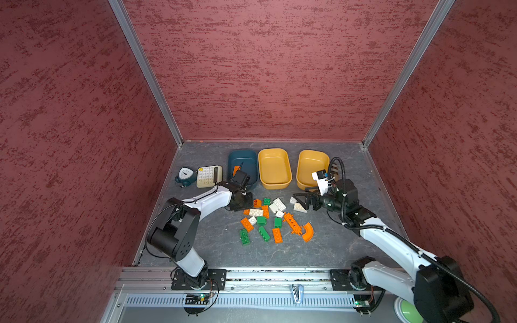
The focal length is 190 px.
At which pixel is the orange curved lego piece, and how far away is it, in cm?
(308, 235), 86.1 cm
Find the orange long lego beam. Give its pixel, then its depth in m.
(289, 218), 0.904 m
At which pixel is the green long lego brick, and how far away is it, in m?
(264, 234), 0.850 m
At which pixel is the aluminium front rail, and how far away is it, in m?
(139, 278), 0.760 m
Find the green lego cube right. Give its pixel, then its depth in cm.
(277, 222), 87.4 cm
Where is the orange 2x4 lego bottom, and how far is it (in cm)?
(277, 238), 85.2 cm
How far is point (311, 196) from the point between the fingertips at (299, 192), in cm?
9.6
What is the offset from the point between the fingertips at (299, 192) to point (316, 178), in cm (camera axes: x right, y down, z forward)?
5.3, -6.5, -7.1
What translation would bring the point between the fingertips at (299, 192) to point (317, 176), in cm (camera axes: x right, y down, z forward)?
5.6, -6.9, -7.4
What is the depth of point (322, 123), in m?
1.17
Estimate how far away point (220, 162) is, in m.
1.14
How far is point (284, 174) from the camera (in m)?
1.08
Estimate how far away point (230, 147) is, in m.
1.22
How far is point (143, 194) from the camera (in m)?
0.91
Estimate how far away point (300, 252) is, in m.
0.82
